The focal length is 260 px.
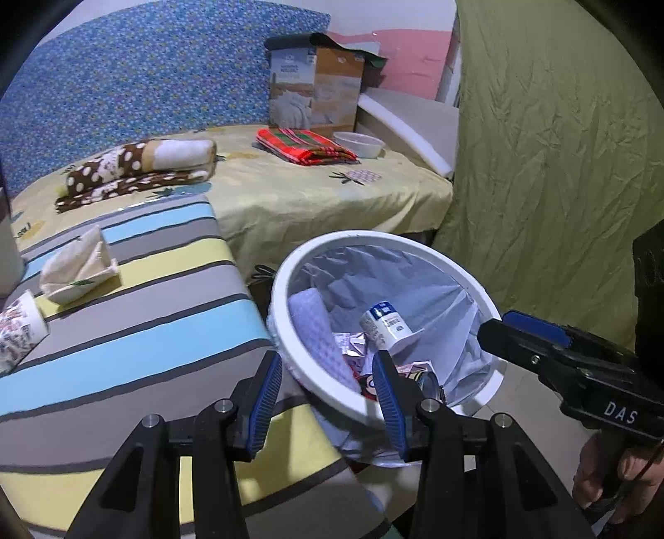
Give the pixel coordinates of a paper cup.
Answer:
[19, 328]

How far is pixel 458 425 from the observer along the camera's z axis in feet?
0.208

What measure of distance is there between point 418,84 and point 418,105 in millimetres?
152

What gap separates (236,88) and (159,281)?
133.4cm

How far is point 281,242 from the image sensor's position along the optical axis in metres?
0.562

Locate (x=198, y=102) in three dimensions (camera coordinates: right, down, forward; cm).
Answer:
(-66.4, -95.1, 89.6)

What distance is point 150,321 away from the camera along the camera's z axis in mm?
171

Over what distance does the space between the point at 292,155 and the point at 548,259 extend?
0.936 metres

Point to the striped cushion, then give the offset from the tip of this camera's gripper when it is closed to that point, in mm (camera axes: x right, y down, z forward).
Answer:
(125, 332), offset (-167, -1, 27)

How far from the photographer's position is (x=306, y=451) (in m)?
0.130

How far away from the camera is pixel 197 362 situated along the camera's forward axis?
158 mm

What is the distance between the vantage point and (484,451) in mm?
57

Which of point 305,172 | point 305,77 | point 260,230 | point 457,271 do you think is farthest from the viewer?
point 305,77

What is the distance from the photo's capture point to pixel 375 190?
0.666 m

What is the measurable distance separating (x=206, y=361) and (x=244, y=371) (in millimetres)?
29

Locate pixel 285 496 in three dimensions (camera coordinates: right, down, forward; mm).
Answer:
(-25, 115, 107)

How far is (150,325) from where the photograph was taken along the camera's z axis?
0.169m

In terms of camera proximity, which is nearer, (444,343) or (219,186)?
(444,343)

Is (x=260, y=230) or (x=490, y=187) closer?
(x=260, y=230)
